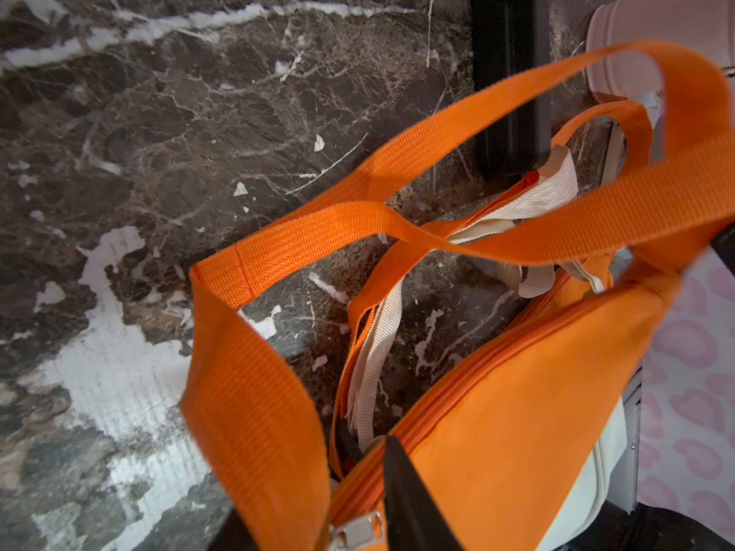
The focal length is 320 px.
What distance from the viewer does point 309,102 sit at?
0.171 m

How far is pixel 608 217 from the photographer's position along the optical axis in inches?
5.98

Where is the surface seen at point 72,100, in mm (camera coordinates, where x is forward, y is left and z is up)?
(110, 114, 63)

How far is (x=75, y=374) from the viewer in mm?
120

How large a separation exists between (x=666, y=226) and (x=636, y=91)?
296mm

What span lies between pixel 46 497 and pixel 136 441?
0.034m

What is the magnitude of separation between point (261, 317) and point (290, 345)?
2.4 cm

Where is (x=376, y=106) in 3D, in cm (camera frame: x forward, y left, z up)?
(19.8, -0.5, 9.8)

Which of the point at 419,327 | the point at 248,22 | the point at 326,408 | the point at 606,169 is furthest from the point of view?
the point at 606,169

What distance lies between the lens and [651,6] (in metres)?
0.314

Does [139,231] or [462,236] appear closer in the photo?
[139,231]

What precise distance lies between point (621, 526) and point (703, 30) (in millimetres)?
427

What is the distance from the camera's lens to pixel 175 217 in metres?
0.136

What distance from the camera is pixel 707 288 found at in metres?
0.511

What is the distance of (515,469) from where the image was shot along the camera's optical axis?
19.4 cm

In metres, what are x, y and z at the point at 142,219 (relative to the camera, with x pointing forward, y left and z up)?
(0.129, 0.098, 0.023)

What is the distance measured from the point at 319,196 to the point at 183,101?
7.6cm

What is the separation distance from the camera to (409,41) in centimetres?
20.8

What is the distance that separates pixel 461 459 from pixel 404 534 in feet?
0.349

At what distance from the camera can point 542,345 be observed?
0.635 ft

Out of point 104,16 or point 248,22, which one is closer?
point 104,16

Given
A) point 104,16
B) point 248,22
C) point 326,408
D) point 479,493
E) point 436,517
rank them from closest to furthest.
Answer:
point 436,517 → point 104,16 → point 248,22 → point 479,493 → point 326,408

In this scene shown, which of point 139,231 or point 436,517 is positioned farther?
point 139,231
